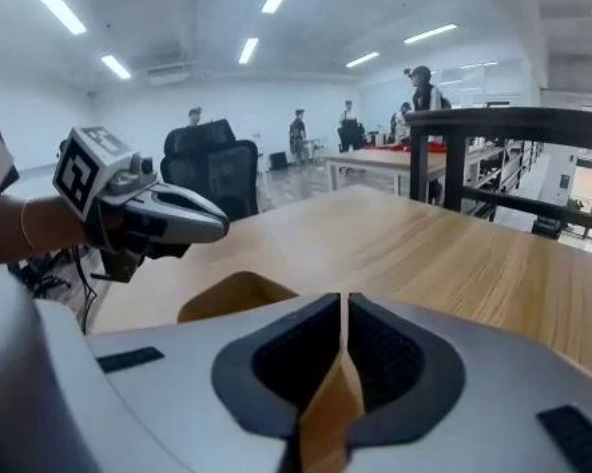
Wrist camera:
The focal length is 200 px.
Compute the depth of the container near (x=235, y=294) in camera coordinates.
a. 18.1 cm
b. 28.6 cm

b

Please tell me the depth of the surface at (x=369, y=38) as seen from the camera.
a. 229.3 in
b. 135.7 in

b

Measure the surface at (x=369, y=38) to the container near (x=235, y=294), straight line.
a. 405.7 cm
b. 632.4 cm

b

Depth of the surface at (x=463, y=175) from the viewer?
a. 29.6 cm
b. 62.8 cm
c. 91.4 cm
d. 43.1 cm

d

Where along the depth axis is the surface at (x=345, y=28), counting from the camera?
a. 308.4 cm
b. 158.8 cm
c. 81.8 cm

a

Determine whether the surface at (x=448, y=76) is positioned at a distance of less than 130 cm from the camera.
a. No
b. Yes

a

